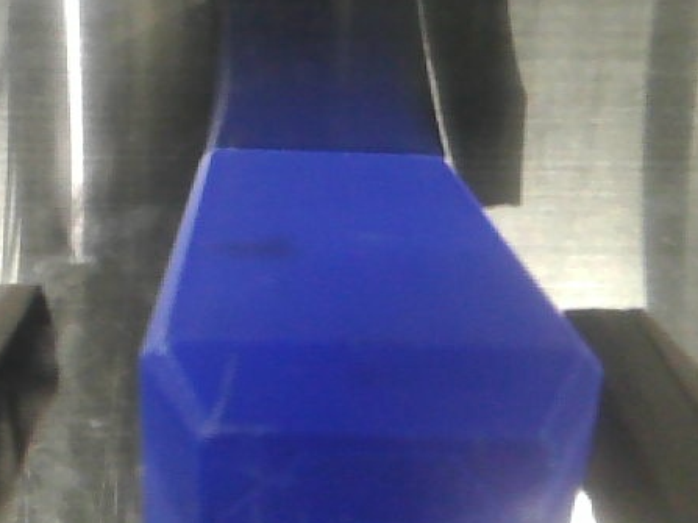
Estimate the camera's range to the point at [670, 391]. Tell me briefly. Answer: Around 94 mm.
Estimate the camera's range to the point at [210, 136]. Tell me briefly. Answer: Around 128 mm.
Estimate the camera's range to the point at [297, 367]. Tell me briefly. Answer: Around 73 mm.
Estimate the camera's range to the point at [250, 289]. Tell me briefly. Answer: Around 83 mm.
Estimate the camera's range to the point at [462, 378]. Tell me briefly. Answer: Around 75 mm.
Estimate the camera's range to the point at [60, 381]. Tell me briefly. Answer: Around 144 mm.
Please tell me the depth of the point at [286, 489] as seen from the camera. Tell me briefly. Answer: Looks like 72 mm.
